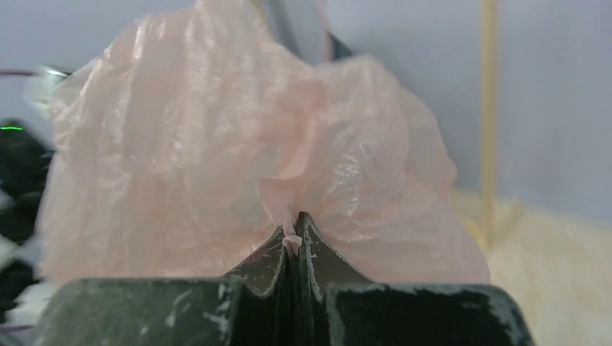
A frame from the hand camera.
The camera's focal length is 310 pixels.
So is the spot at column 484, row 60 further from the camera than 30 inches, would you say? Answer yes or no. No
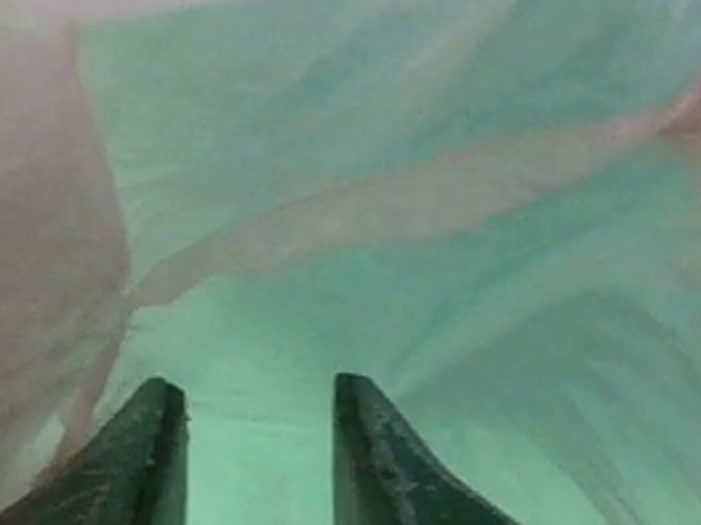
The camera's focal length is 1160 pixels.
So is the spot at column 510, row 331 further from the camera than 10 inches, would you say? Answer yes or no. No
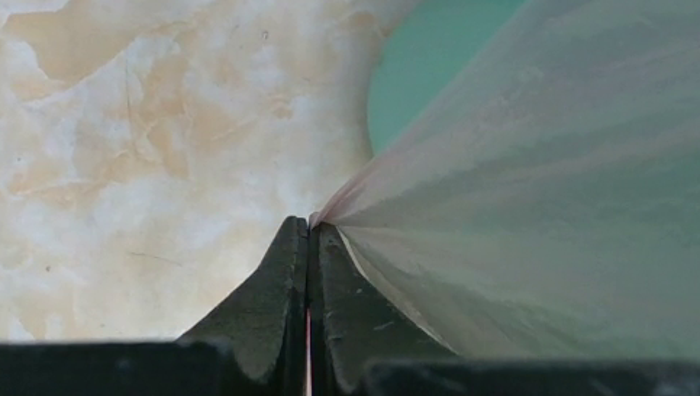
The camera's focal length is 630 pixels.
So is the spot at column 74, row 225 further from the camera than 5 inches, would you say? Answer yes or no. Yes
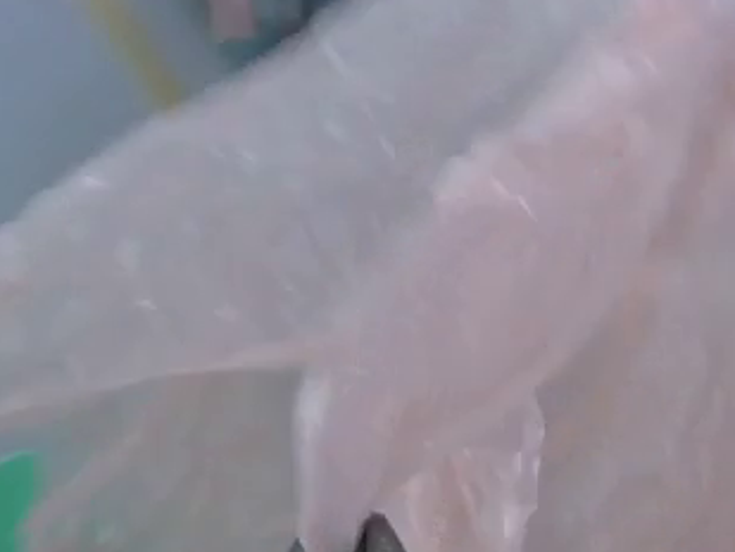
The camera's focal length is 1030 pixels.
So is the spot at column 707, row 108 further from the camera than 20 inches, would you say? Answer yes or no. No
